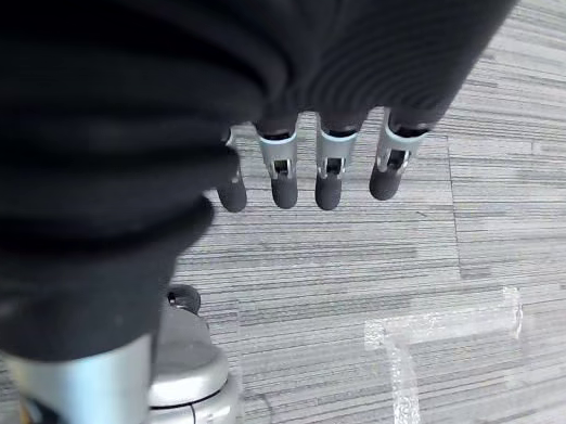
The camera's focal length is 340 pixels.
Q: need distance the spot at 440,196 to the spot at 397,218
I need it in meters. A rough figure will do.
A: ~0.12 meters
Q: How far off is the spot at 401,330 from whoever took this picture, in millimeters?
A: 640 millimeters, roughly.
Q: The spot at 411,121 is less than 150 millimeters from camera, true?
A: yes
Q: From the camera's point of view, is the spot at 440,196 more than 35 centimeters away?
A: yes
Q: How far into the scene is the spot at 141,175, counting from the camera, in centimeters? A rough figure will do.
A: Looks like 7 centimeters.
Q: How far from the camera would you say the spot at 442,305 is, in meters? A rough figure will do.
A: It's 0.68 meters away.
